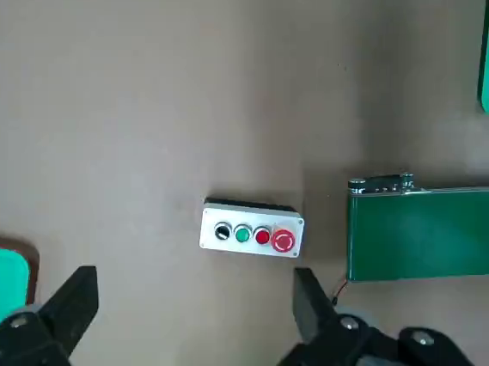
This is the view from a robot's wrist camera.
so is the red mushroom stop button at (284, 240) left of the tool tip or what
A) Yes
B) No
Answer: B
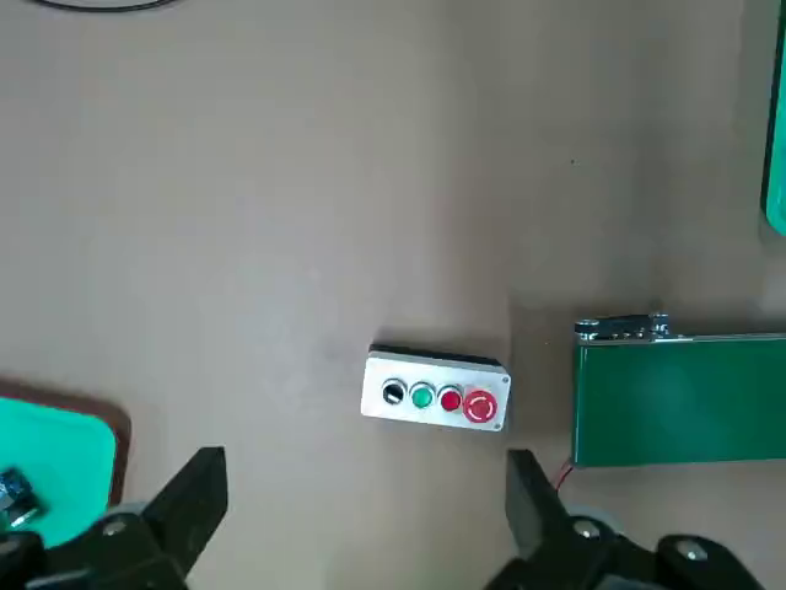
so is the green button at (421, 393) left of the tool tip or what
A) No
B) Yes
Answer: A
